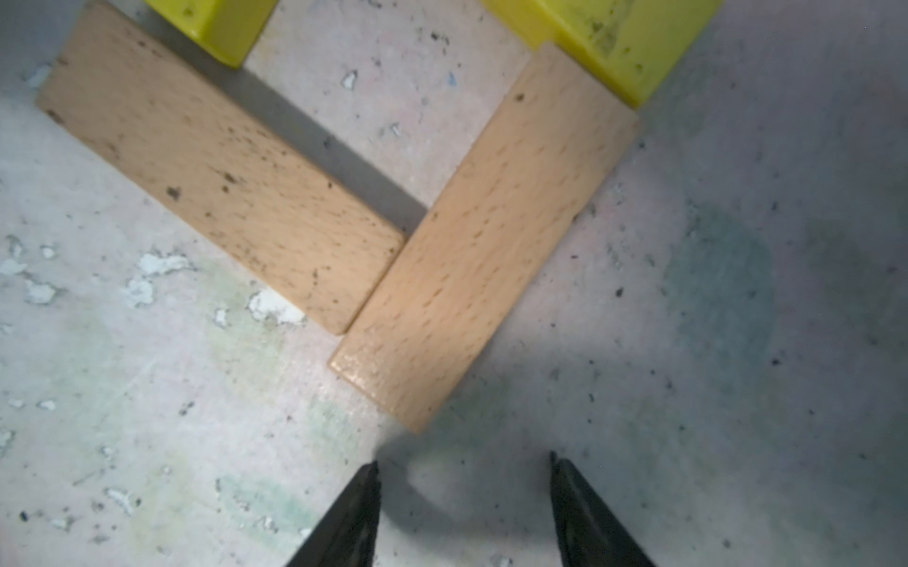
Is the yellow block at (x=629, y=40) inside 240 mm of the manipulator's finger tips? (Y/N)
Y.
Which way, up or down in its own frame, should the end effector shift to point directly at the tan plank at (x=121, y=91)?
Up.
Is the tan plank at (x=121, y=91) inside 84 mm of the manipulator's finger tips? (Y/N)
N.
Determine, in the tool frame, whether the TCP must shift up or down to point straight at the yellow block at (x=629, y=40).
Up.
